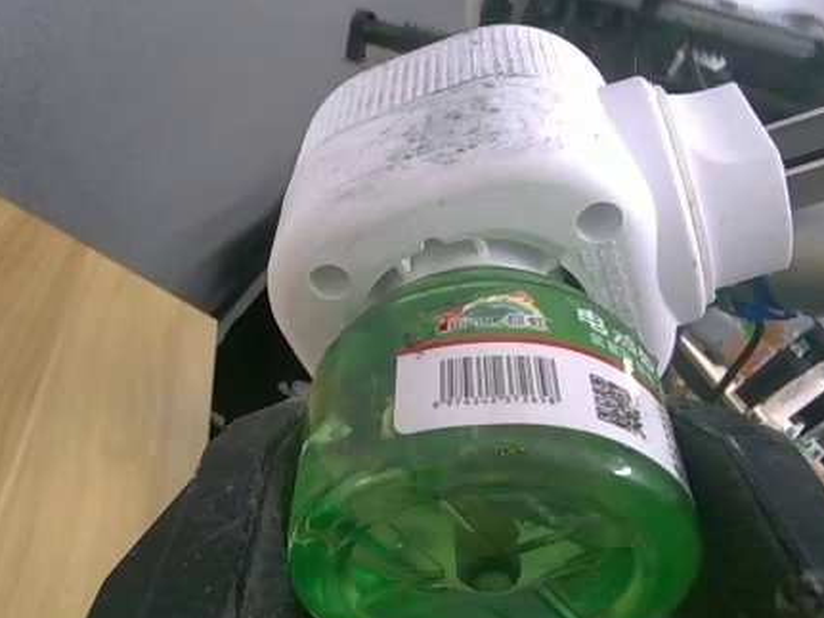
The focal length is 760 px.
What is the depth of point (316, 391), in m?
0.084
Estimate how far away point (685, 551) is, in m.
0.074
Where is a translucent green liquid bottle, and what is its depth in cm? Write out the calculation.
Location: (496, 517)
Opposite edges: (301, 468), (679, 468)
Span in pixels = 679 - 301 = 378 px
Actual span ≈ 3.7 cm
Depth = focal length * actual span / span in pixels = 760 * 3.7 / 378 = 7.4 cm
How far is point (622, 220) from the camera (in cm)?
9.9
